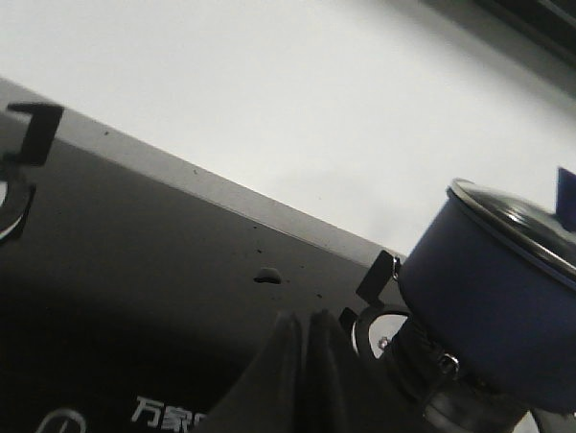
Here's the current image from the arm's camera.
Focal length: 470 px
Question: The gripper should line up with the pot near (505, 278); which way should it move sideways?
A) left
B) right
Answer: B) right

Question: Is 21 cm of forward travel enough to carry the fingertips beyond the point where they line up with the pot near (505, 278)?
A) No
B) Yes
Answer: B) Yes

